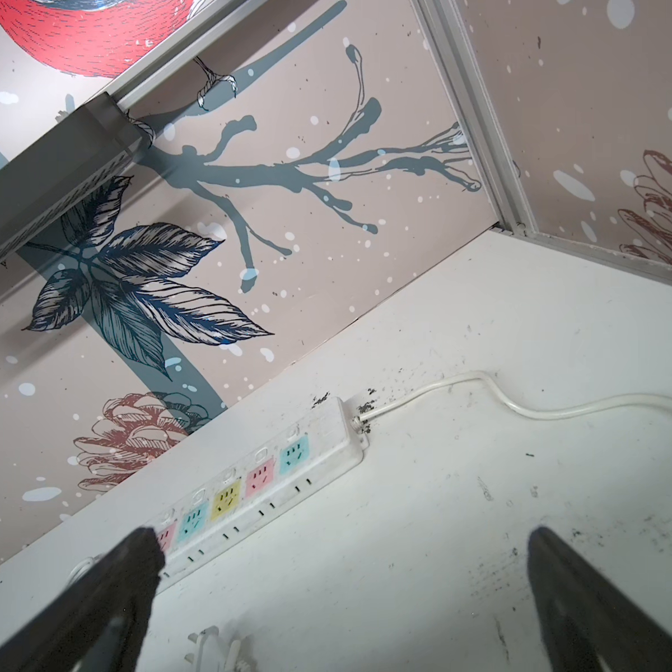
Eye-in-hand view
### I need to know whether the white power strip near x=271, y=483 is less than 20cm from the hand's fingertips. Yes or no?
no

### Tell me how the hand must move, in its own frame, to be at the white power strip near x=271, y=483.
6.5cm to the left, 20.0cm down and 20.2cm forward

